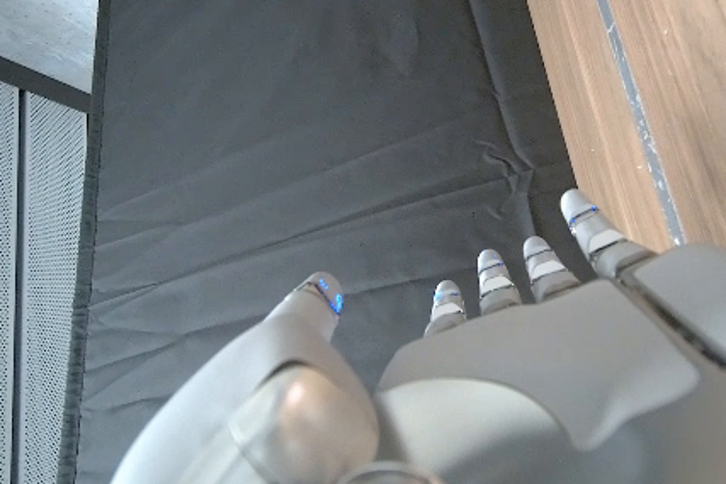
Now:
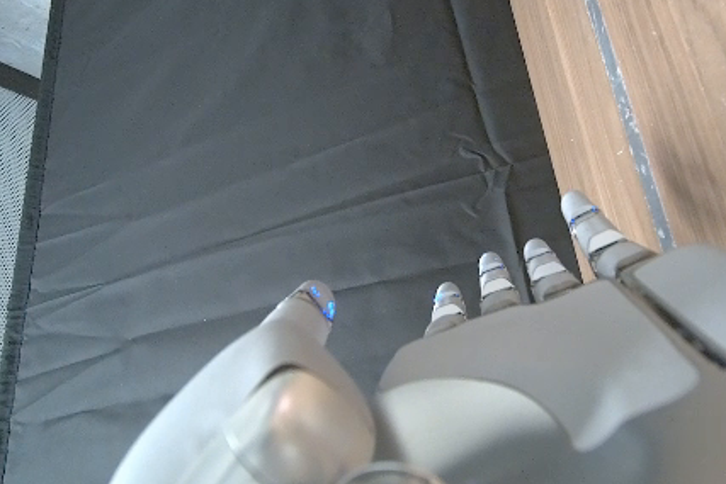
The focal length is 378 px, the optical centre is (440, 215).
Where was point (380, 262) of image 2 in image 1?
[411, 262]
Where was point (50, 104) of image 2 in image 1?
[101, 117]
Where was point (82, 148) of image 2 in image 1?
[132, 158]
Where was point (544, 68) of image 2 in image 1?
[565, 81]
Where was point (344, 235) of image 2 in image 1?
[377, 237]
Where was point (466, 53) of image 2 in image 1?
[489, 64]
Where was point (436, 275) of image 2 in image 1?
[463, 274]
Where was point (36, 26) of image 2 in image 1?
[76, 40]
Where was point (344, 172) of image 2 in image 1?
[375, 178]
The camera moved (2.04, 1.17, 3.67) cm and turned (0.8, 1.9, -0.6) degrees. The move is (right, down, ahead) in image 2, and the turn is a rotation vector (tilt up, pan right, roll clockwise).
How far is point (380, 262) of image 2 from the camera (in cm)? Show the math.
Match in image 1: (411, 262)
Lens distortion: small
Corrected for the turn = (411, 262) rotated by (-0.8, -1.9, 0.6) degrees = (398, 267)
Shift in x = 398 - 380 = 18 px
Pixels from centre = 398 - 440 = -42 px
Depth = (focal length * move right - pixels from centre * move ahead) / shift = (378 * 2.04 - (-42) * 3.67) / 18 = (771.12 - (-154.14)) / 18 = 925.26 / 18 = 51.4 cm
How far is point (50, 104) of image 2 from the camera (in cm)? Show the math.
Match in image 1: (101, 117)
Lens distortion: small, but non-square pixels can throw off triangulation
Depth by eye ~ 69.4 cm
